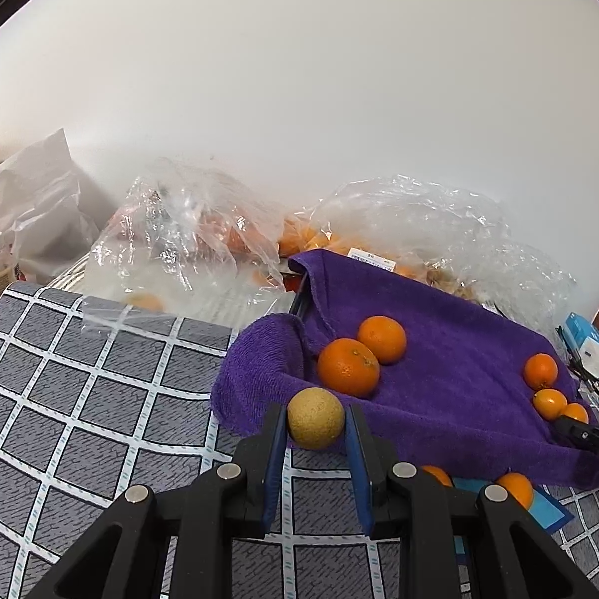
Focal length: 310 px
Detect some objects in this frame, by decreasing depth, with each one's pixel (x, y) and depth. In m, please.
- clear plastic bag: [457, 242], 0.393 m
- orange fruit: [541, 371], 0.260 m
- clear plastic bag: [192, 242], 0.247 m
- orange fruit: [549, 403], 0.229 m
- orange fruit: [386, 338], 0.227 m
- orange fruit: [346, 366], 0.185 m
- orange fruit: [517, 484], 0.144 m

